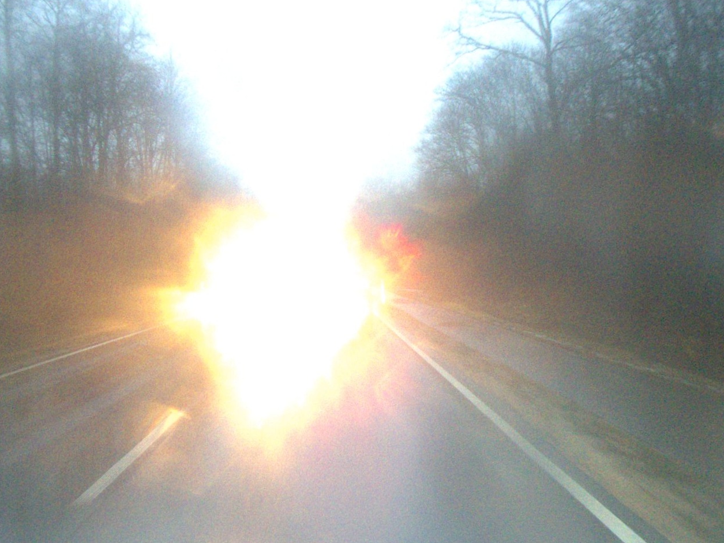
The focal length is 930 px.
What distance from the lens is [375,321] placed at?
948 inches

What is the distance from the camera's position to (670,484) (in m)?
7.16

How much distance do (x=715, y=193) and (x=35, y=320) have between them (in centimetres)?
2887

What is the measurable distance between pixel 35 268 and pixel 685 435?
3625 centimetres

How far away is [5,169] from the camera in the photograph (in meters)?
41.1

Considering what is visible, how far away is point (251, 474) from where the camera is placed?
7.09 m

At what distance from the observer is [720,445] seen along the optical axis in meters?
8.97

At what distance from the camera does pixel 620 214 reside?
28104mm

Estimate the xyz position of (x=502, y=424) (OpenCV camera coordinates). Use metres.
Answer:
(1.44, 1.49, 9.57)

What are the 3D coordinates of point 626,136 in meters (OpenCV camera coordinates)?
(8.23, -4.00, 29.05)

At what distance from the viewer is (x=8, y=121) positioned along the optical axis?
134ft

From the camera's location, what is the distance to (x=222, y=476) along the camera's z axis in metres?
6.86

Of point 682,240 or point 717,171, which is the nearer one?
point 717,171

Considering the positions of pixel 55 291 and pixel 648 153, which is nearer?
pixel 648 153

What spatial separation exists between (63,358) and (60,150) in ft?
104

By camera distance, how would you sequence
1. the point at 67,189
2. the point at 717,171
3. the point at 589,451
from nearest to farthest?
the point at 589,451, the point at 717,171, the point at 67,189

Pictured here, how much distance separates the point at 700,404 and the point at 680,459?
3795 mm

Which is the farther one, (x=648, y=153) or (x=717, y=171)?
(x=648, y=153)

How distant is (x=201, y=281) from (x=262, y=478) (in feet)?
122

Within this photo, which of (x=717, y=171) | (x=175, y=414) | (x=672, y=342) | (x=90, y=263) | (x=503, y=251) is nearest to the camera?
(x=175, y=414)

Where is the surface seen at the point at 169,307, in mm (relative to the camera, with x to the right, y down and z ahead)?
(-11173, 1991, 53984)

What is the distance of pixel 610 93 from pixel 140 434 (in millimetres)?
20802

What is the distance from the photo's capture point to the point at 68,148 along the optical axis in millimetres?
46186
